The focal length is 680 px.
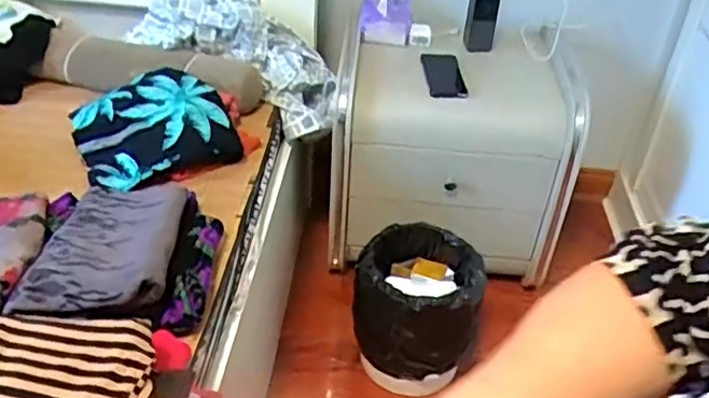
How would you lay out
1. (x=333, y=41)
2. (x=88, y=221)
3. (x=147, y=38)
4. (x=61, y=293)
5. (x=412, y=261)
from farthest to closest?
(x=333, y=41)
(x=147, y=38)
(x=412, y=261)
(x=88, y=221)
(x=61, y=293)

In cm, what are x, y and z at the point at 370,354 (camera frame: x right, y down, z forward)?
(3.0, 30.1, 130.5)

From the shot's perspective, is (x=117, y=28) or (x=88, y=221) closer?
(x=88, y=221)

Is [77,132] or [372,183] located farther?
[372,183]

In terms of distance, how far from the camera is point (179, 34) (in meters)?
1.42

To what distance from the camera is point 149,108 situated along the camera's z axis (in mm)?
1203

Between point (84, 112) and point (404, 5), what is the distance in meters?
0.84

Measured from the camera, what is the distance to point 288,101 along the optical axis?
1.39 m

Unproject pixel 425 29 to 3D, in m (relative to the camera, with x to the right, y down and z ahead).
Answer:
(0.174, -0.419, 1.666)

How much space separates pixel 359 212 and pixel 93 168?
2.135 feet

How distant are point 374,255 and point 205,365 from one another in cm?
48.6

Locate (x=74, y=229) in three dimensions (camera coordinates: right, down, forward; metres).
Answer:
(-0.378, 0.041, 0.912)

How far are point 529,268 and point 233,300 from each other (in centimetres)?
89.2

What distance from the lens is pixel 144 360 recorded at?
65.2 centimetres

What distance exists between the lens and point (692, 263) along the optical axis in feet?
1.17

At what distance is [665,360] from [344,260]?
4.158 ft

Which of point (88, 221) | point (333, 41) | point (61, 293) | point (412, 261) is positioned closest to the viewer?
point (61, 293)

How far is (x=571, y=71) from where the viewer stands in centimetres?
178.9

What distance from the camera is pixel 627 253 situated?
38.0 centimetres

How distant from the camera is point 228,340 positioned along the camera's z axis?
93.3cm

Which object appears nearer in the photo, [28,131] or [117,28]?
[28,131]

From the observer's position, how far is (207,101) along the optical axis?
118.5 cm

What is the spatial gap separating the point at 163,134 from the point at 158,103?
0.06 metres
